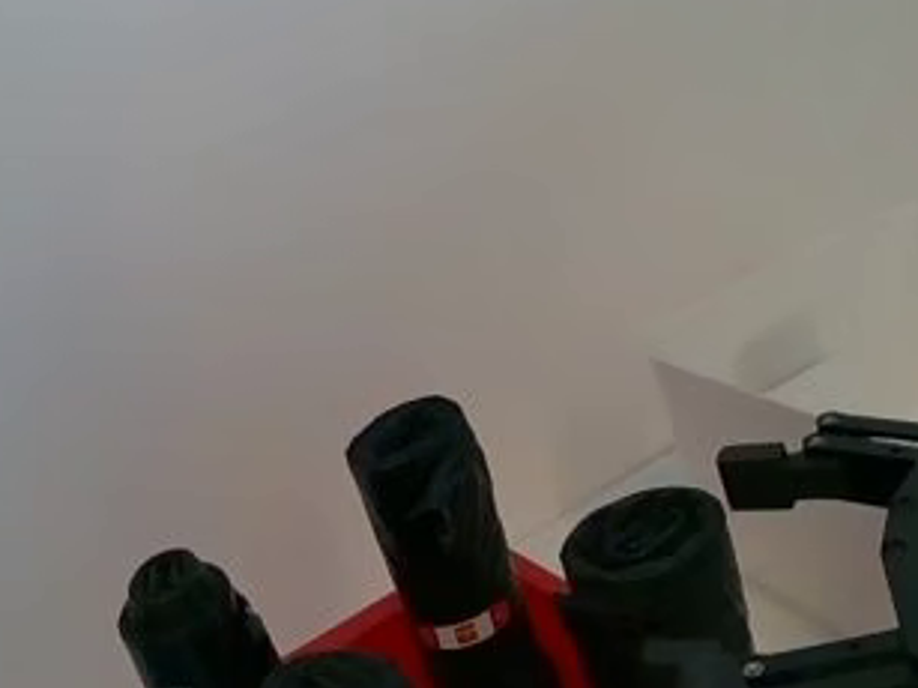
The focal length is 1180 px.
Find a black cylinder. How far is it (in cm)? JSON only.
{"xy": [417, 462], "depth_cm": 39.6}
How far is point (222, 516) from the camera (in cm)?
55.4
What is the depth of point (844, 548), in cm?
45.9
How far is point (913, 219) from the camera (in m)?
0.592
